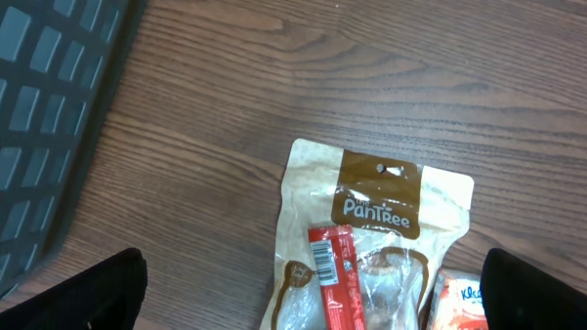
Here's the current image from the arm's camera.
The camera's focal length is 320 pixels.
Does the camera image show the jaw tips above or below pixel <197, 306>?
above
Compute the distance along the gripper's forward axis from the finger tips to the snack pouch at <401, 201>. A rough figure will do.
0.14 metres
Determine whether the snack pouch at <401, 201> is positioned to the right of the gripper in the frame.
yes
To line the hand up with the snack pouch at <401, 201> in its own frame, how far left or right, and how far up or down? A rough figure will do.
right: 0.08 metres / down: 0.07 metres
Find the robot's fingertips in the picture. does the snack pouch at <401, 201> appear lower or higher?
higher
